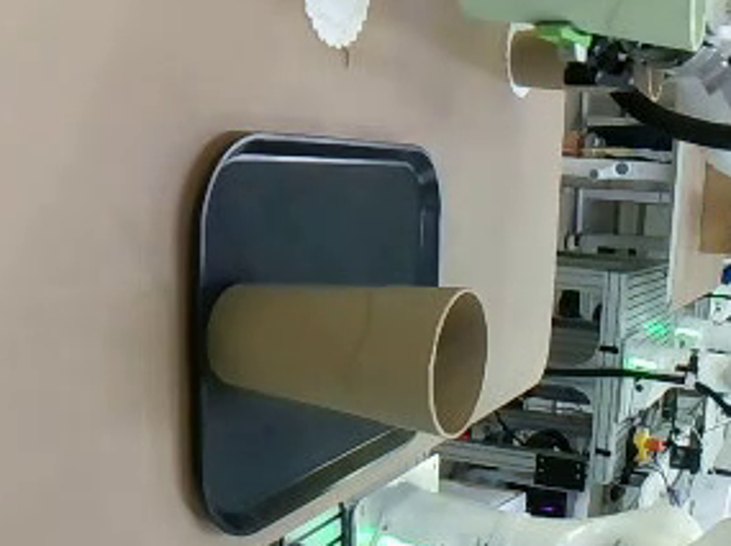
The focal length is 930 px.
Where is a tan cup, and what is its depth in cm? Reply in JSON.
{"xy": [380, 355], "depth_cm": 50.1}
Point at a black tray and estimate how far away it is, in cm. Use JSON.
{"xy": [296, 208], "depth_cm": 63.1}
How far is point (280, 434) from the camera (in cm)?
65.5
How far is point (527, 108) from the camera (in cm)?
105.3
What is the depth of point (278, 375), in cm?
53.5
